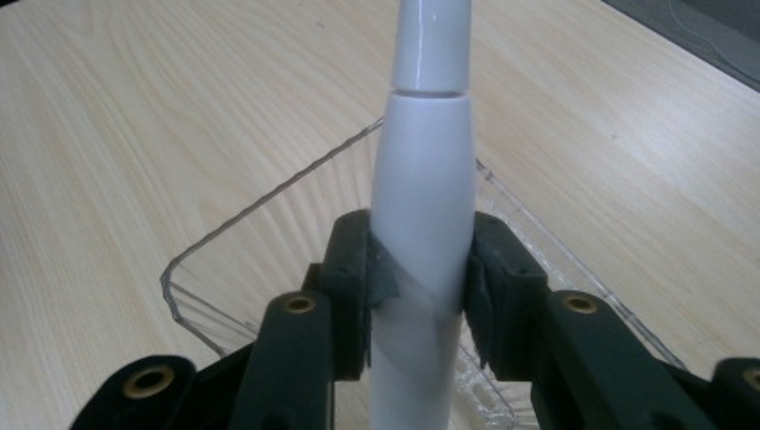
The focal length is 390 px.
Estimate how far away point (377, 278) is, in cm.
8.8
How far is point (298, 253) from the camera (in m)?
0.221
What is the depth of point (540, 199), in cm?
23.5
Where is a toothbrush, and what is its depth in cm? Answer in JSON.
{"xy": [423, 185], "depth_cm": 8.2}
